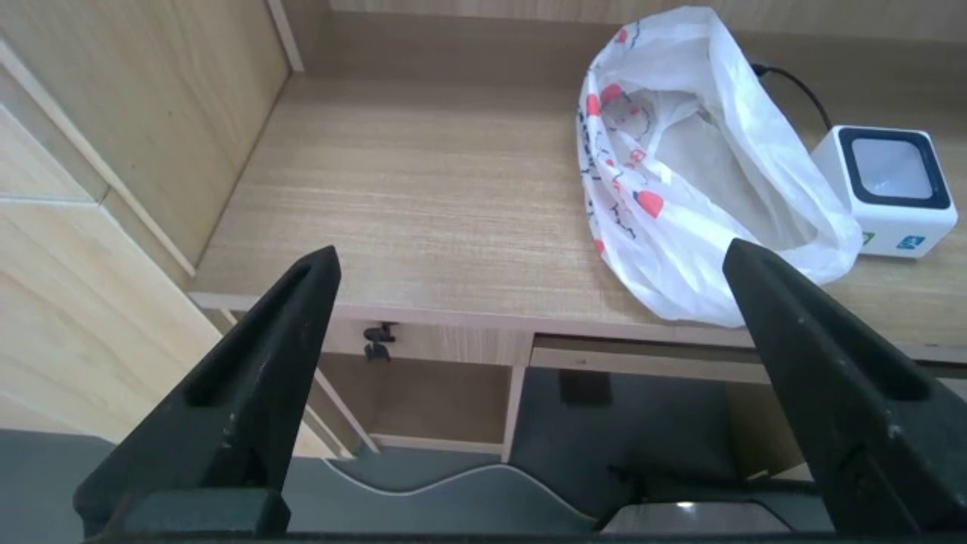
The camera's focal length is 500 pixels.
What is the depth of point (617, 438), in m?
1.062
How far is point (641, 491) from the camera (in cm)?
100.3
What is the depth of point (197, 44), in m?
0.433
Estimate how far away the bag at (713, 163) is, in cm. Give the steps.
Real size ≈ 21.9 cm
Opposite edges: (595, 244), (783, 117)
Size in the image = sqrt((783 - 595)^2 + (244 - 117)^2) = 227 px
Depth = focal length * real size / size in the image = 500 * 21.9 / 227 = 48.2 cm
